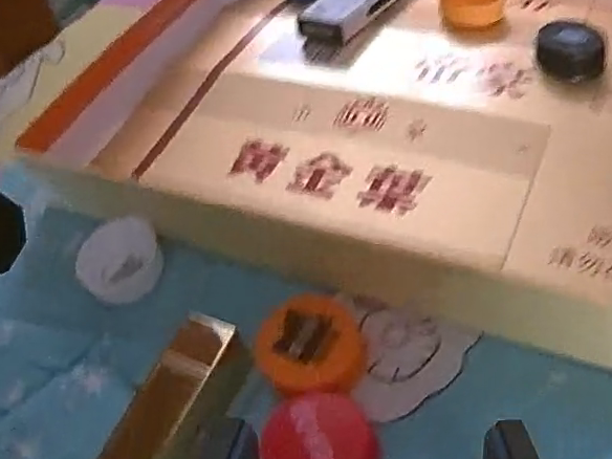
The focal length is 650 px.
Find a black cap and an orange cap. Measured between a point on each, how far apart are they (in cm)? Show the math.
Black cap: at (571, 49), depth ~ 23.6 cm
Orange cap: at (309, 347), depth ~ 17.6 cm
Offset in the image plane ~ 14.3 cm
Depth offset = 23.6 - 17.6 = 6.0 cm
Straight-line distance = sqrt(offset in the image plane**2 + depth offset**2) = sqrt(14.3**2 + 6.0**2) = 15.5 cm
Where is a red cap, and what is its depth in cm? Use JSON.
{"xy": [321, 451], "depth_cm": 15.7}
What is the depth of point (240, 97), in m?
0.264
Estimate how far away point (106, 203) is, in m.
0.217
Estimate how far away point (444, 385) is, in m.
0.175
